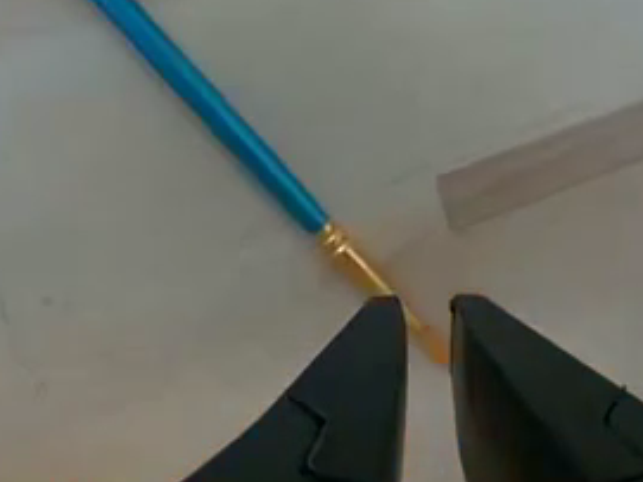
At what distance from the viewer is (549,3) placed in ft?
0.432

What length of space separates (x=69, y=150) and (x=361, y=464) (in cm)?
8.6

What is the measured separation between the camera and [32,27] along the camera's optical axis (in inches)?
4.81

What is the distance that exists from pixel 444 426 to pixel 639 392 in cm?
4.2

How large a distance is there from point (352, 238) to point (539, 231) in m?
0.036

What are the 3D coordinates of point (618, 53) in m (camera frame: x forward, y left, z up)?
(0.136, -0.054, 0.034)

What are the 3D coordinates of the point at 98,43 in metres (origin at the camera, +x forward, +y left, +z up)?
(0.124, 0.036, 0.032)

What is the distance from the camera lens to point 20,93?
12.5 centimetres

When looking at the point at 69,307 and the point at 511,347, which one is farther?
the point at 69,307

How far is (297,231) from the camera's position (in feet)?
0.453

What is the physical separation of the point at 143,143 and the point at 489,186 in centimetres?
6.2

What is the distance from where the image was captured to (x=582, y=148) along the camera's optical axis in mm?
140

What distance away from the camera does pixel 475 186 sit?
14.0 cm

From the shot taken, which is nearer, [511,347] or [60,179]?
[511,347]

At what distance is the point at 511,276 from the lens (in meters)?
0.146

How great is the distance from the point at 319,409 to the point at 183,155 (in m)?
0.070

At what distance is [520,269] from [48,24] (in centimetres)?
9.4

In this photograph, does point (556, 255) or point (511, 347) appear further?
point (556, 255)

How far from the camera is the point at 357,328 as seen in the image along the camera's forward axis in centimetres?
9.3

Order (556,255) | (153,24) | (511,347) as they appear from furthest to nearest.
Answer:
(556,255)
(153,24)
(511,347)

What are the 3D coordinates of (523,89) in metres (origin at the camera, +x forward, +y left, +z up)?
(0.136, -0.036, 0.027)

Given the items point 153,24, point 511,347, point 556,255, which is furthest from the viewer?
point 556,255

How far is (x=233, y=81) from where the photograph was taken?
12.9 cm
